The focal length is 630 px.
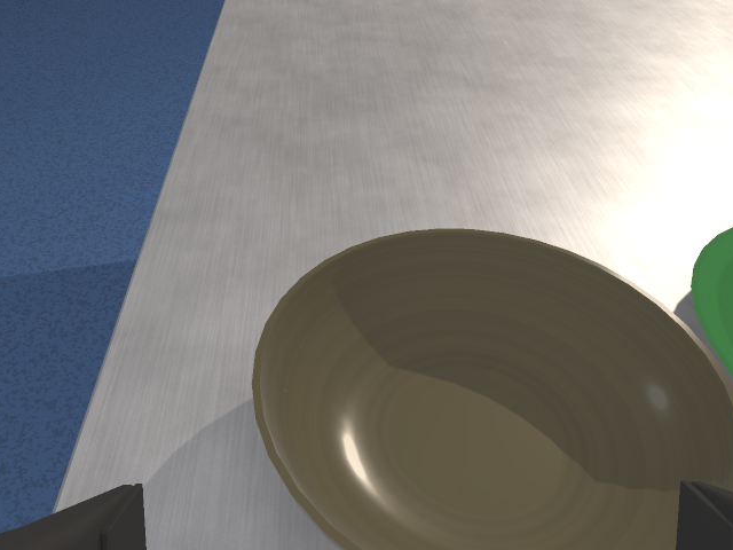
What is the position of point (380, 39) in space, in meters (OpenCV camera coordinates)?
(0.015, -0.247, 0.659)

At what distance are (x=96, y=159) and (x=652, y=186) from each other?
1512 mm

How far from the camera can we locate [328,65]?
1.962 ft

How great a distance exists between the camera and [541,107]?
1.814ft

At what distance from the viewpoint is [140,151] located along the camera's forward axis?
1683mm

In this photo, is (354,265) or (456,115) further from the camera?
(456,115)

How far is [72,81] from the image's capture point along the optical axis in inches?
78.43

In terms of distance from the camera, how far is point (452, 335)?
0.32 metres

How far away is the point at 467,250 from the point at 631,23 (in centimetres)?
56.6

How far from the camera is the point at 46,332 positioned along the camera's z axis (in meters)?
1.16

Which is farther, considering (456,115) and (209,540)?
(456,115)

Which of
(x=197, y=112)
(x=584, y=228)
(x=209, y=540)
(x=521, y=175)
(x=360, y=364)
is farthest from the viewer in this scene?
(x=197, y=112)

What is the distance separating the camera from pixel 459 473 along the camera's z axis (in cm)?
26.3

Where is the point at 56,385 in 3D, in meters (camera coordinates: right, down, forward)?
(-0.532, 0.190, 1.069)

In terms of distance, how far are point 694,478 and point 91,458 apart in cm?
24.1

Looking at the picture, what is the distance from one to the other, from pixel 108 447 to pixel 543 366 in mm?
203

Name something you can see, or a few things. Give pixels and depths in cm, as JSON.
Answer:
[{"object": "bowl", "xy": [489, 400], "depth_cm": 29.4}]

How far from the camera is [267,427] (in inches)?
8.76
